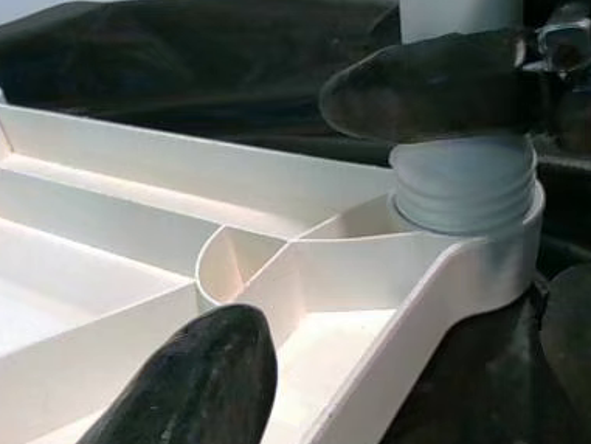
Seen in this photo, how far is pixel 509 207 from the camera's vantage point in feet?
0.66

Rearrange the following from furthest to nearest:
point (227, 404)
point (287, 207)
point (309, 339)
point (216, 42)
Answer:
point (216, 42), point (287, 207), point (309, 339), point (227, 404)

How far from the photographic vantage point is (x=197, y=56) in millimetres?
435

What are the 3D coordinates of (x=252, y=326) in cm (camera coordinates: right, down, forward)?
(-0.6, 1.5, 9.1)

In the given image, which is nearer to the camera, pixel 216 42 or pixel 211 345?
pixel 211 345

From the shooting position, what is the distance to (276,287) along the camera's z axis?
212 millimetres

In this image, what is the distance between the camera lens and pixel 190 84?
0.40 metres

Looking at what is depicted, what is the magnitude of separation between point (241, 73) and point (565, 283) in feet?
1.11

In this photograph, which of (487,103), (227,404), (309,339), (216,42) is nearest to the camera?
(227,404)

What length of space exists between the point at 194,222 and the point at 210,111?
152 mm

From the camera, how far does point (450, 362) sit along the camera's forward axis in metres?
0.20

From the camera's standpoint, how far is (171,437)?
2.57 inches

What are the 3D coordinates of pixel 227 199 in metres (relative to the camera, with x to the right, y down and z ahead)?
(-0.031, -0.010, 0.297)

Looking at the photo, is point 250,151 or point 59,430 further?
point 250,151

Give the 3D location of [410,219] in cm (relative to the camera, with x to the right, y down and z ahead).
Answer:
(3.9, -0.1, 21.2)

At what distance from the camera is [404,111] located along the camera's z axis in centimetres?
17.3

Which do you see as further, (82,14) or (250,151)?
(82,14)

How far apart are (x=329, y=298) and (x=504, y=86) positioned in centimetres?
9.6

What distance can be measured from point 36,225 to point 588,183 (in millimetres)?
246

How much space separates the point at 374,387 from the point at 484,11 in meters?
0.11

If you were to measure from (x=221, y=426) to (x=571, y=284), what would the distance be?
2.26 inches

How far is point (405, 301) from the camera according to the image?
0.18m

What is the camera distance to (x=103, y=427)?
69 mm
